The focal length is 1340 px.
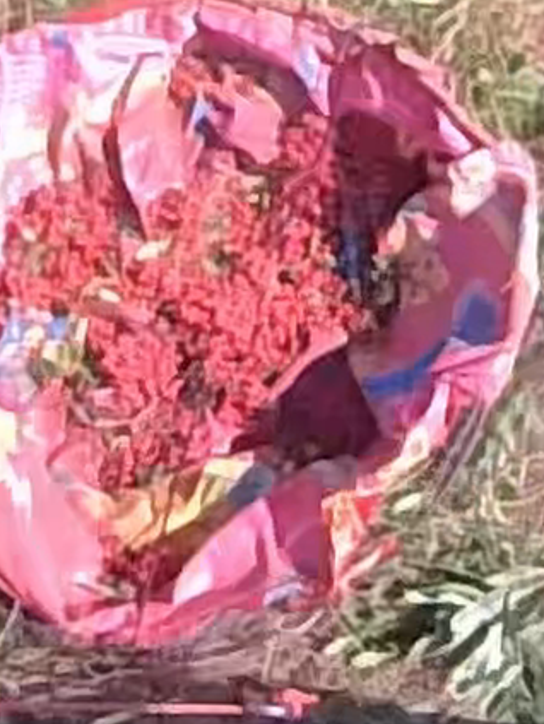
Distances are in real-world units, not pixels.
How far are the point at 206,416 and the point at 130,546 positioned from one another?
0.545 feet

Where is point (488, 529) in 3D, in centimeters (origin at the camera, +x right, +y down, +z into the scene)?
(21.1, 16.3, 129.5)

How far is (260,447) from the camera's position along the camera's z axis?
1388 millimetres

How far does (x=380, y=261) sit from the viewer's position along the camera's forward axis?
1337 mm

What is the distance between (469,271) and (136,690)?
1.626 feet

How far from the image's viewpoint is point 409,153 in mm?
1357

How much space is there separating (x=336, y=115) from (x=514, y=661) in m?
0.57

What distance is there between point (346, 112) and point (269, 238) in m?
0.15

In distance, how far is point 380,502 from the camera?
1.21 metres

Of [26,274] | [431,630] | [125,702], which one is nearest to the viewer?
[125,702]

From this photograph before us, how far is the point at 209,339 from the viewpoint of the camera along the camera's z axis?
4.485 feet

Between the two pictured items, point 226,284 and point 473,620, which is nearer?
point 473,620

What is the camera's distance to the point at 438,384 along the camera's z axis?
3.901 feet

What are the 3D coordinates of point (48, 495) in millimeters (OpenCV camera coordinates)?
(-215, 129, 1298)

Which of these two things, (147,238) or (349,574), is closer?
(349,574)

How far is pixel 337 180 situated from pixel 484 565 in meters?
0.42

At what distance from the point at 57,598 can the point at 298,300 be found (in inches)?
15.27

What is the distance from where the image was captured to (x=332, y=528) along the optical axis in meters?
1.18

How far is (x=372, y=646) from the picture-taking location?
1302mm

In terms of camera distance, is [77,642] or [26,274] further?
[26,274]

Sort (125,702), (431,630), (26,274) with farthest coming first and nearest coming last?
(26,274), (431,630), (125,702)

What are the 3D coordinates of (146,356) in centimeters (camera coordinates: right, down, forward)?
(-12.8, -0.5, 137.4)

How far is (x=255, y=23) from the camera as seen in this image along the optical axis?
1.34 metres
